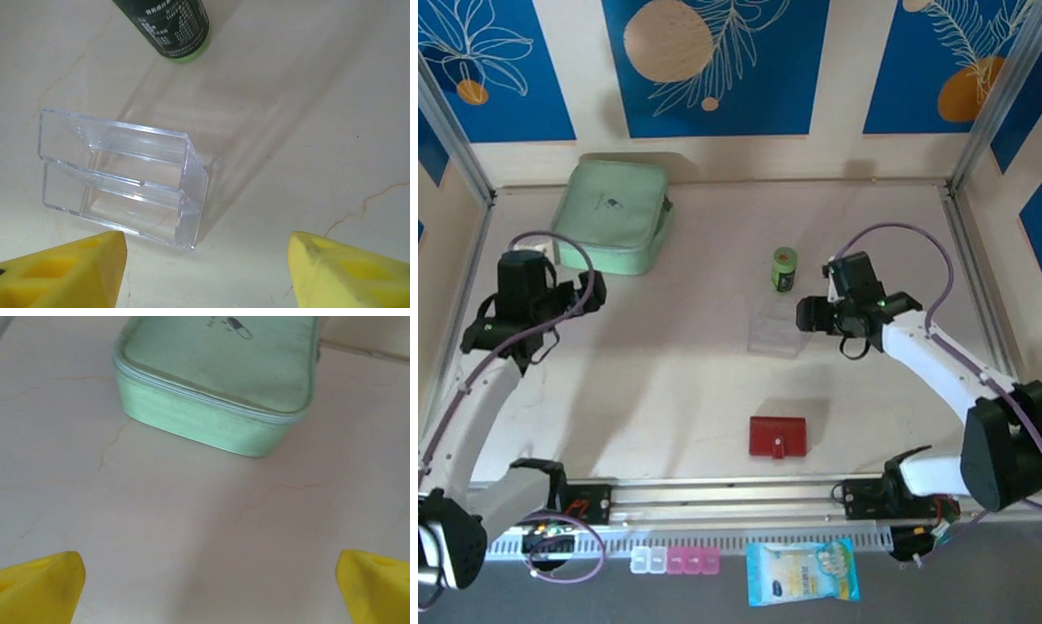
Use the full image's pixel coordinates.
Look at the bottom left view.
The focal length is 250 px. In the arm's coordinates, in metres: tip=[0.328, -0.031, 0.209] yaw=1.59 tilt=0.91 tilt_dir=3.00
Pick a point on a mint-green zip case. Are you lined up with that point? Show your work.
Mint-green zip case: at (218, 380)
Where the gripper would land if lowered vertically: (174, 580)
Error right in the picture: about 0.033 m
Error up in the picture: about 0.191 m
Picture right, in the arm's axes = (cos(yaw), sin(yaw)) = (cos(1.59), sin(1.59)) = (-0.019, 1.000)
Picture up, in the arm's axes = (-sin(yaw), cos(yaw)) = (-1.000, -0.019)
Move = error right * picture right + error up * picture up = 0.033 * (-0.019, 1.000) + 0.191 * (-1.000, -0.019) = (-0.192, 0.029) m
Target = tip + move = (0.328, -0.031) + (-0.192, 0.029) = (0.136, -0.002) m
Distance to move = sqrt((-0.192)^2 + 0.029^2) = 0.194 m
Lined up (within 0.02 m)? 0.194 >= 0.02, so no
